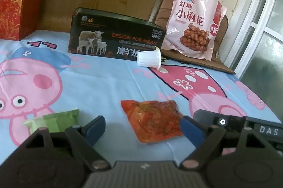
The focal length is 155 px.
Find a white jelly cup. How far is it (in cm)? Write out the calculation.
Pixel: (149, 58)
Opposite edges: (136, 58), (160, 58)
Size in pixels = 160 - 136 = 24 px
Real size ≈ 4.9 cm
Depth = focal length * real size / size in pixels = 155 * 4.9 / 24 = 31.6 cm
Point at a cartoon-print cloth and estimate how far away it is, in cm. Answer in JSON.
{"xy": [100, 85], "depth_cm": 21.9}
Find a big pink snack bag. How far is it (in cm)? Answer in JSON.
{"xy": [195, 20], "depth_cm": 44.5}
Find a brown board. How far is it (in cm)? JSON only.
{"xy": [199, 63], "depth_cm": 45.1}
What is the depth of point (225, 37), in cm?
64.9
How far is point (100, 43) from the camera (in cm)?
28.9
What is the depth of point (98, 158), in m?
0.064
